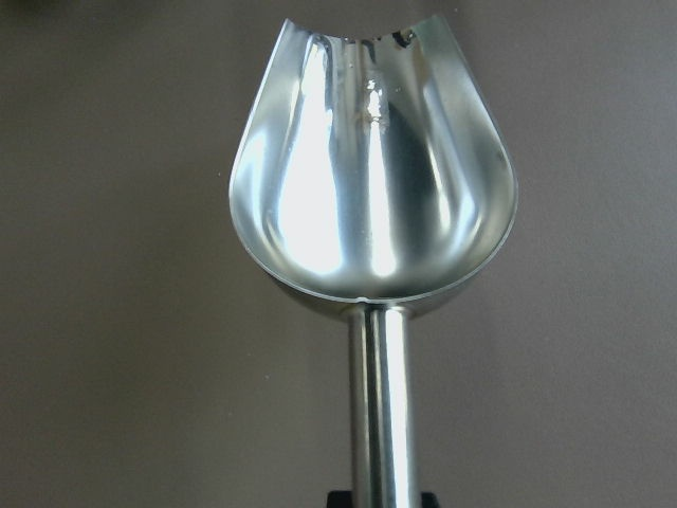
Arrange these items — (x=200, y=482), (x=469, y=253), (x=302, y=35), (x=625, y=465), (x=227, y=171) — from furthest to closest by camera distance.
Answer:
(x=227, y=171), (x=200, y=482), (x=625, y=465), (x=302, y=35), (x=469, y=253)

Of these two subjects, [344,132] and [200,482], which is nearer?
[344,132]

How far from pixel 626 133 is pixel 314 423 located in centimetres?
22.8

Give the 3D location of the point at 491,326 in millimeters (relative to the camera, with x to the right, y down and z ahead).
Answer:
(79, 39, 255)

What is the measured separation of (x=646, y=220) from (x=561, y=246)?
4.5 centimetres

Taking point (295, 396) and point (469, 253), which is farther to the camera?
point (295, 396)

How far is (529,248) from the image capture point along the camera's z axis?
25.9 centimetres

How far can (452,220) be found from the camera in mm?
136

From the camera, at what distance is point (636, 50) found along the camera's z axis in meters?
0.27

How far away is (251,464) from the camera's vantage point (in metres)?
0.26

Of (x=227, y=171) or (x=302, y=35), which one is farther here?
(x=227, y=171)

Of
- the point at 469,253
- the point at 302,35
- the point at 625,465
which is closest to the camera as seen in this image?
the point at 469,253

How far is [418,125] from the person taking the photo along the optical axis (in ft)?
0.49

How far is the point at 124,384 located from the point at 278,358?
92 millimetres

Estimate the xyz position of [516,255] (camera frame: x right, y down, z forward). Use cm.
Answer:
(9.4, 0.2, 26.0)

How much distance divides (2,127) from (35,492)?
23.2 centimetres

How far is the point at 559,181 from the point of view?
0.863 ft

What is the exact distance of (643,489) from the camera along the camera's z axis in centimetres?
23.1

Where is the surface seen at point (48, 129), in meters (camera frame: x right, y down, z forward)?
(-0.191, -0.080, 0.319)

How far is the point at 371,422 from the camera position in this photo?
0.329 feet

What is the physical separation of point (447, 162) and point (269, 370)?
170 millimetres

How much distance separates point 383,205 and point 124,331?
0.21 meters

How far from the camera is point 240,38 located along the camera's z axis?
30.9 cm
